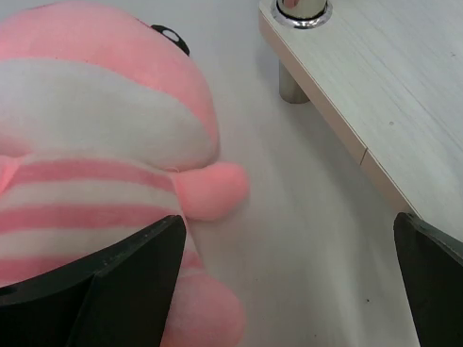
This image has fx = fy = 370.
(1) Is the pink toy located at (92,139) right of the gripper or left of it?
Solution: Confirmed: left.
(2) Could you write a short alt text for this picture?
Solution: A pink and white striped plush toy lies on a pale surface beside a light-coloured board, with dark gripper fingers in the foreground.
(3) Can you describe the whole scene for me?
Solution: A pink and white plush toy with a striped body fills the left side of the view, resting on a plain pale surface. On the right is a light-topped board or shelf raised on a metal post, with a shiny metal fitting at its corner. Two dark gripper fingers poke in from the bottom and right edges.
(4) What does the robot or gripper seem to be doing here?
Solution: Possibly reaching for a stuffed toy
